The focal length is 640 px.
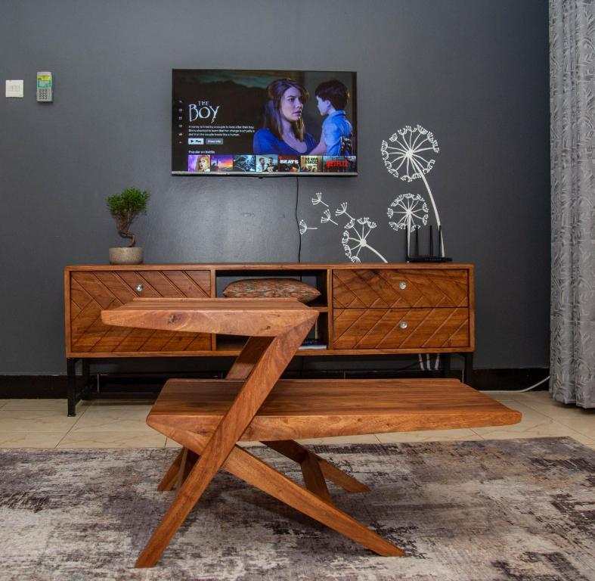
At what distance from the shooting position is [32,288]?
342cm

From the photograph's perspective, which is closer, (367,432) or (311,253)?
(367,432)

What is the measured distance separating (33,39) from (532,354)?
3.19 metres

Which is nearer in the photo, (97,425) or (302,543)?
(302,543)

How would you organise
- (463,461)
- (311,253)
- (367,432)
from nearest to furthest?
1. (367,432)
2. (463,461)
3. (311,253)

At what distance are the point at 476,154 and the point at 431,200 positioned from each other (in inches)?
14.3

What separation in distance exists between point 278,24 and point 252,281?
1440 millimetres

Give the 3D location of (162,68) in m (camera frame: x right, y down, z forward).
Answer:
(-0.72, -1.18, 3.44)

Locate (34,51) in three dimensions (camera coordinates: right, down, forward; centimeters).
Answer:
(-138, -126, 339)

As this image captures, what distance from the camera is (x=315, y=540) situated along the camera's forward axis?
1.65 meters

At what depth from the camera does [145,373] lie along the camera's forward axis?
335cm

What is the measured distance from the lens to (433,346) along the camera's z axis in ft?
10.2

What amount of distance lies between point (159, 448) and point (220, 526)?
801 mm

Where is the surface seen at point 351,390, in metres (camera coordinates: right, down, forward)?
(0.15, 0.28, 1.79)

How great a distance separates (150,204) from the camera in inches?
136

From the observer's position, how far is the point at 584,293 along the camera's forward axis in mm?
3100

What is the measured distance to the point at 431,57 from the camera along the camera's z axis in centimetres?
355

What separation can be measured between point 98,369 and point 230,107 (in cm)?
156

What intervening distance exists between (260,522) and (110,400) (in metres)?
1.88

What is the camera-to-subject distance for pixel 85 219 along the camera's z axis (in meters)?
3.44

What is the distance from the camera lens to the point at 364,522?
1.76m

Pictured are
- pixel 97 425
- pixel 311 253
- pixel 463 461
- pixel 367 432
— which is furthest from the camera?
pixel 311 253

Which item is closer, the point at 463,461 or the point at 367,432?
the point at 367,432
